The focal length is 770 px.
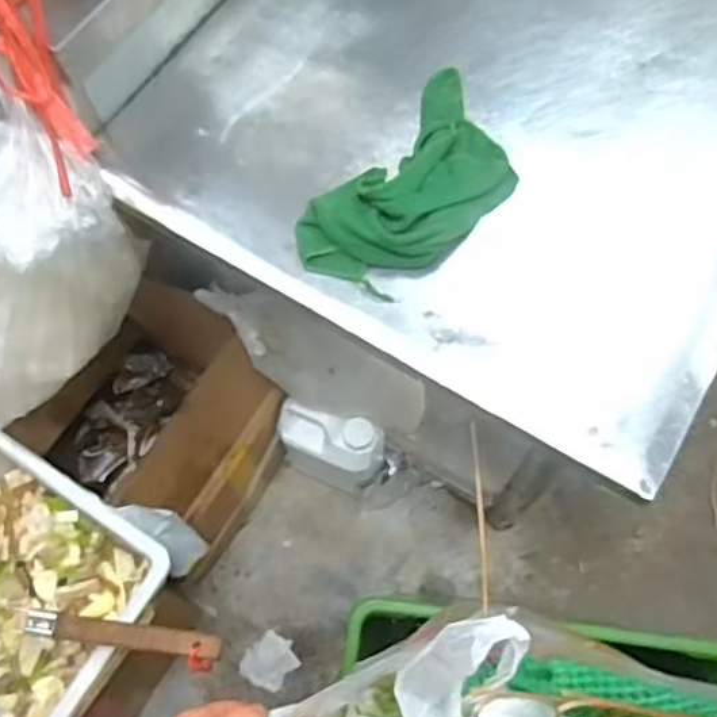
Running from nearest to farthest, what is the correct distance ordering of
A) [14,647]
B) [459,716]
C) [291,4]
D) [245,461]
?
1. [459,716]
2. [291,4]
3. [14,647]
4. [245,461]

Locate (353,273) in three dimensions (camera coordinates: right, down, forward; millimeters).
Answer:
(-4, -74, 673)

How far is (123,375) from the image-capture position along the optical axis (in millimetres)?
1336

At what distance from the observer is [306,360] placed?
101.4cm

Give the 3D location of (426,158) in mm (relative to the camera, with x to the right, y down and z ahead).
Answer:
(61, -178, 688)

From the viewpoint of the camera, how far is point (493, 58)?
0.78m

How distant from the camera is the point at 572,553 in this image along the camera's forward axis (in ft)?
4.05

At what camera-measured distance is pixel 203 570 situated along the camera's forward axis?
1.21 m

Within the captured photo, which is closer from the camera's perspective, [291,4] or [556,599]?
[291,4]

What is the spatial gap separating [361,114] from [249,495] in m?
0.64

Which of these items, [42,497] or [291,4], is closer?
[291,4]

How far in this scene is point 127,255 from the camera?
76.5 cm

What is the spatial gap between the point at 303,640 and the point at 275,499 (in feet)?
0.74

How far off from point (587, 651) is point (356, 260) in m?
0.37

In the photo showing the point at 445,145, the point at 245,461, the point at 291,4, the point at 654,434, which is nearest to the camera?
the point at 654,434

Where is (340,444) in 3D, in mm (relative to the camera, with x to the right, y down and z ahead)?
(-25, 122, 1093)

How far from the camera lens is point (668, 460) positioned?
0.62 meters

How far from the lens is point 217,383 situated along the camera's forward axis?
97.6 centimetres

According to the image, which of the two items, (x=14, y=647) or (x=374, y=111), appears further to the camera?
(x=14, y=647)

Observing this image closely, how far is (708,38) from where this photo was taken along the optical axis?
2.567 ft

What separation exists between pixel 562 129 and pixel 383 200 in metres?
0.21

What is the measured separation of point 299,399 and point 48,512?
0.34 metres

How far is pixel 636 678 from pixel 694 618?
75.2 cm
